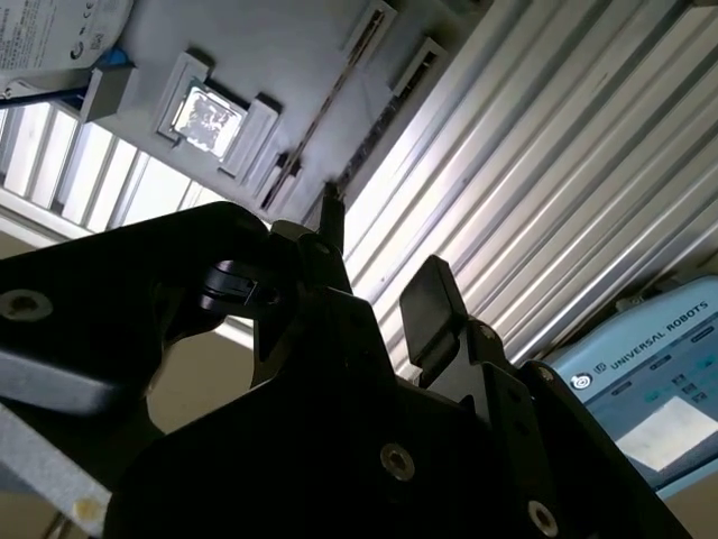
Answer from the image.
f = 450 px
Which has the lower depth value, the point at 218,163 or the point at 102,101?
=> The point at 102,101
What's the distance to the point at 53,302 from the camera position?
=> 6.7 cm
Camera-to-point at 666,307 range?
=> 31.9 cm
distance from the point at 548,520 to the point at 666,307?
=> 32.2 cm
The point at 24,316 or the point at 199,213, which one's closer?
=> The point at 24,316
For this image, determine the depth of the point at 548,520.
=> 6.4 cm
